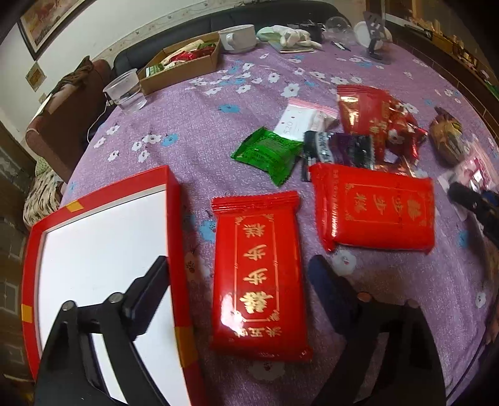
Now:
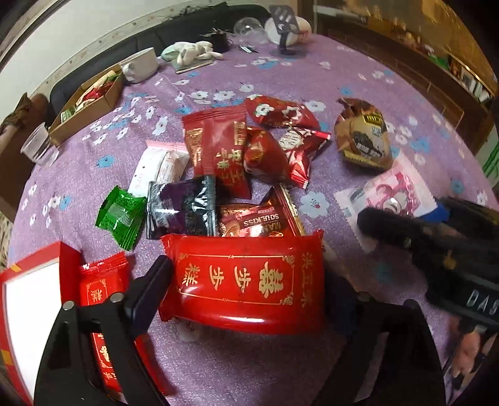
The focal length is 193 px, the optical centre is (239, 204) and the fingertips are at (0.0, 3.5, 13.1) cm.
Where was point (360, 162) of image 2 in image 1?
[450, 155]
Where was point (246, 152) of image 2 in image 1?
[392, 124]
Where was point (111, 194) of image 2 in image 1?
[256, 132]
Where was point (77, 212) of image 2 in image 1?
[192, 148]
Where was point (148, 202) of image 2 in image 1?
[308, 146]
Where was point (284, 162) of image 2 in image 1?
[410, 140]
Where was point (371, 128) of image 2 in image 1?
[457, 132]
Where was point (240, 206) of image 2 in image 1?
[384, 164]
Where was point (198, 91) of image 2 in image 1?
[315, 71]
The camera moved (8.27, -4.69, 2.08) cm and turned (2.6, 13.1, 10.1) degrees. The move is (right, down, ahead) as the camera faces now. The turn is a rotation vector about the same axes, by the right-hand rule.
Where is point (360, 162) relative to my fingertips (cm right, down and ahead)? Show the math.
In image 1: (450, 155)
Lens distortion: too large to triangulate
Estimated depth ≈ 12.1 cm
Right of the camera ≈ 9.0 cm
Down from the camera ≈ -3.1 cm
Offset = (right, down, depth) - fingertips = (9.0, -3.1, 12.1) - (0.0, 3.5, 13.1) = (9.0, -6.6, -1.0) cm
Between the fingers? no
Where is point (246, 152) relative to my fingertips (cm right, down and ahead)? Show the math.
In image 1: (392, 124)
Lens distortion: too large to triangulate
Estimated depth ≈ 11.8 cm
Right of the camera = (x - centre x) * depth / focal length = (246 - 239) * 11.8 / 193 = 0.4 cm
Down from the camera = (y - centre y) * depth / focal length = (152 - 204) * 11.8 / 193 = -3.2 cm
Offset = (right, down, depth) - fingertips = (0.4, -3.2, 11.8) - (0.0, 3.5, 13.1) = (0.4, -6.7, -1.3) cm
Between the fingers? no
